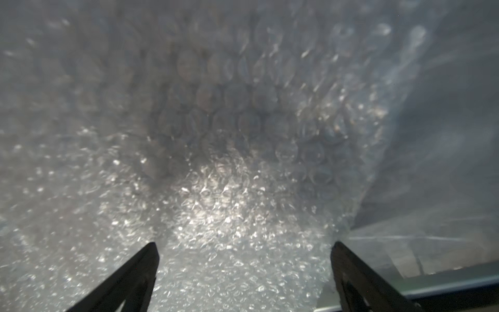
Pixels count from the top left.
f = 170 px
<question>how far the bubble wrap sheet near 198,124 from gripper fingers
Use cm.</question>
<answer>6.8 centimeters</answer>
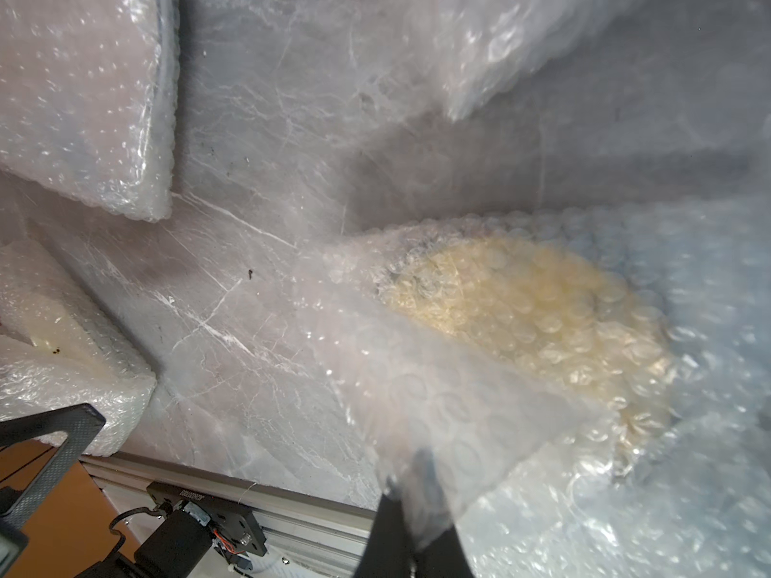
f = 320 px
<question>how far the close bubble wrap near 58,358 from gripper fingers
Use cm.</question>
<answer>36.9 centimeters</answer>
